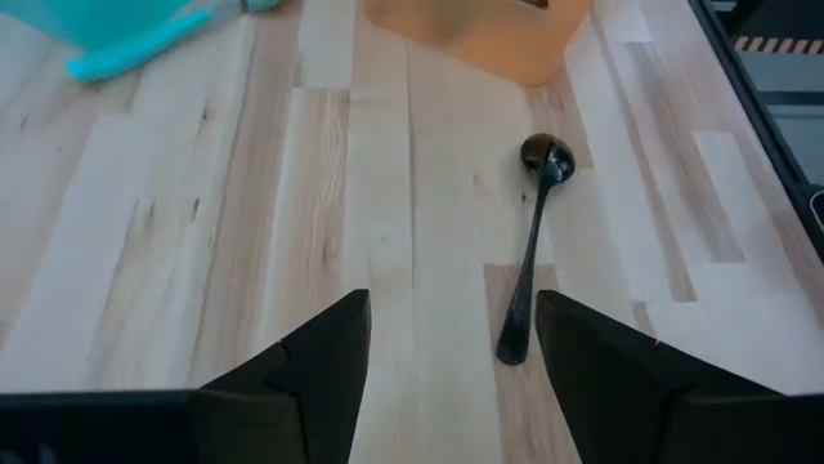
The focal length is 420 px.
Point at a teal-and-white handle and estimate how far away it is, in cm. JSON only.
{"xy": [104, 63], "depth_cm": 29.8}
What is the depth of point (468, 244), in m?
0.266
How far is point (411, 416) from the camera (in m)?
0.218
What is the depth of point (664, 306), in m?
0.255
